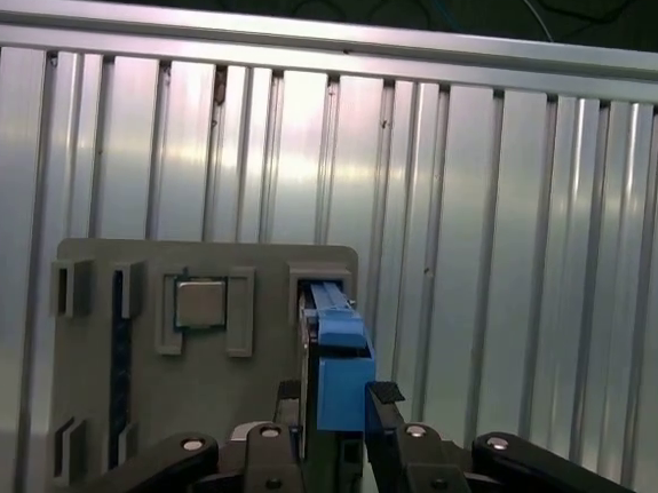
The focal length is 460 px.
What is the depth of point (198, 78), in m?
0.320
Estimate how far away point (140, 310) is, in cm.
30.7
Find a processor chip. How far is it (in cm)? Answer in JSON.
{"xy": [201, 303], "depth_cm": 30.3}
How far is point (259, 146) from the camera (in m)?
0.321
